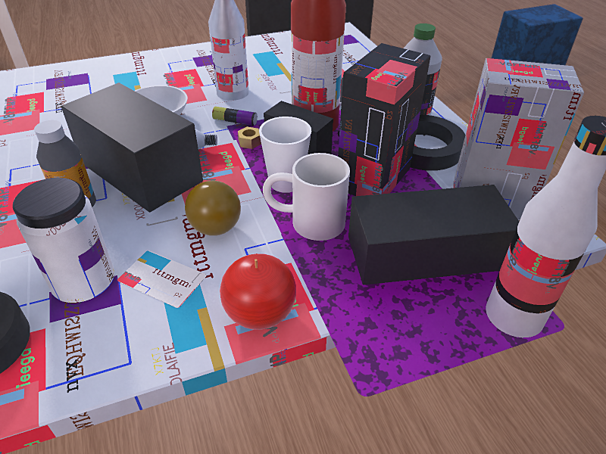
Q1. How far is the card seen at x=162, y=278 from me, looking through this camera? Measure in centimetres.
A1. 57.4 cm

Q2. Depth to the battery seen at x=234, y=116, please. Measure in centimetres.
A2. 80.7 cm

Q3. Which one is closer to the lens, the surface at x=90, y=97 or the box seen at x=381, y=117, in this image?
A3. the box seen at x=381, y=117

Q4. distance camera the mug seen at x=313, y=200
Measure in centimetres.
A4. 58.1 cm

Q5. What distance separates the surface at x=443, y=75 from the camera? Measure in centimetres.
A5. 276.4 cm

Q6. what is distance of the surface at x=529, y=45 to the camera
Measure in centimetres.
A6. 249.5 cm

